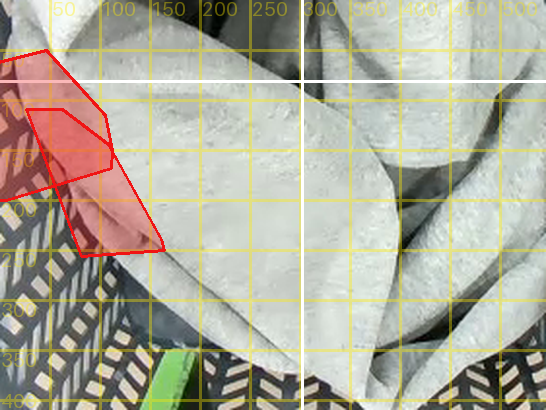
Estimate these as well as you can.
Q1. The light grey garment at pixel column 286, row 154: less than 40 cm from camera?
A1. yes

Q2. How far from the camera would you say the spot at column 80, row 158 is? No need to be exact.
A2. It's roughly 22 cm from the lens.

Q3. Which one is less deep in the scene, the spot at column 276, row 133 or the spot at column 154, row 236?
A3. Pretty sure it's the spot at column 276, row 133.

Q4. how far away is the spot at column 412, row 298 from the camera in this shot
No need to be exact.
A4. The spot at column 412, row 298 sits about 26 cm away.

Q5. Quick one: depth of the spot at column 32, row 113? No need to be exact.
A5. Somewhere near 22 cm.

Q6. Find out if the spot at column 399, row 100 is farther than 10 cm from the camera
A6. yes

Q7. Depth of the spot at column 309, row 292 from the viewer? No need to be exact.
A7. It's about 25 cm away.

